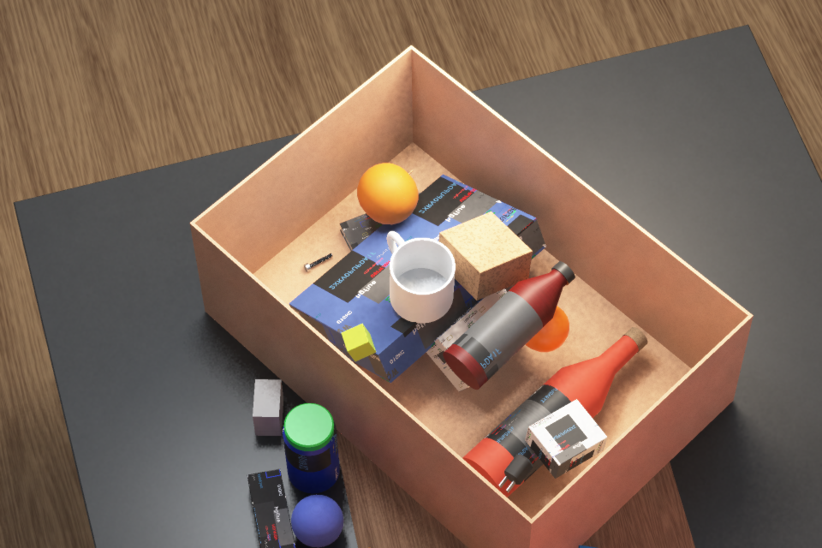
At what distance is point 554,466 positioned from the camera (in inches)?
110.47

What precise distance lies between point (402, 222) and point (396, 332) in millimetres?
220

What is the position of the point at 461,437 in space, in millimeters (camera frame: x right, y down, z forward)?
(67, 214, 2936)

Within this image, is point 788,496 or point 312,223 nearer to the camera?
point 788,496

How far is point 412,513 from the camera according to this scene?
2882mm

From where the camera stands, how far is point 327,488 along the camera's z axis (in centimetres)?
289.4

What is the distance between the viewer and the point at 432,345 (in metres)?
2.921

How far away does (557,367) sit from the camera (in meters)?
2.990

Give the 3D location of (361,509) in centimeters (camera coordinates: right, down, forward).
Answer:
(-6.3, 30.3, 288.6)

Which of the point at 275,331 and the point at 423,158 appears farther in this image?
the point at 423,158

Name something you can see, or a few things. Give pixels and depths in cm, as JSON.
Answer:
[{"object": "bottle", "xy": [547, 401], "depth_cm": 287.7}, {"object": "ball", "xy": [317, 521], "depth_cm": 281.0}]

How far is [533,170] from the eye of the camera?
9.721 feet

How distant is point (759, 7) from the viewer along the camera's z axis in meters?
4.152

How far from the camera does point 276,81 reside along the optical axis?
4.073 m

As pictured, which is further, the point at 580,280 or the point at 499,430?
the point at 580,280

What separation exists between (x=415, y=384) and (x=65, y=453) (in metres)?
0.918

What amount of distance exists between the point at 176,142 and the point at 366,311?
3.833ft

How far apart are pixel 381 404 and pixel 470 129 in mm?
460
